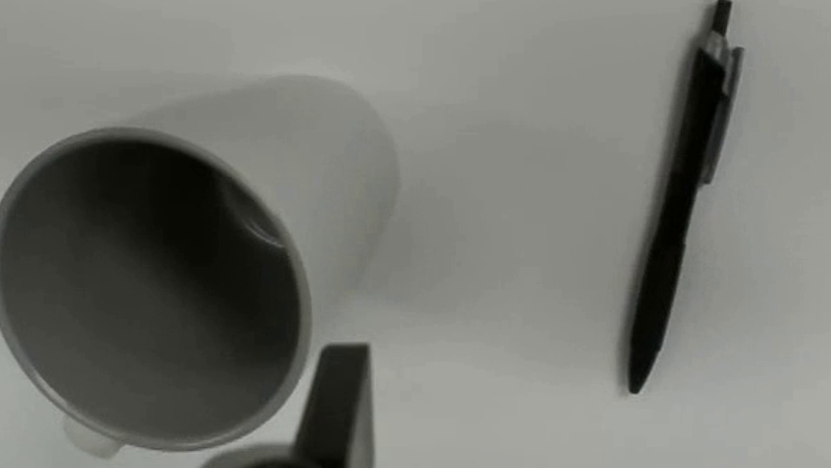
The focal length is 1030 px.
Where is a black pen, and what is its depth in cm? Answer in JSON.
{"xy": [715, 61], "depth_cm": 33.2}
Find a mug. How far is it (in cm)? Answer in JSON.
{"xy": [191, 222], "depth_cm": 35.3}
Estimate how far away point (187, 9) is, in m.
0.36
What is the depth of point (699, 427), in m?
0.38
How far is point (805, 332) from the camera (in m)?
0.36
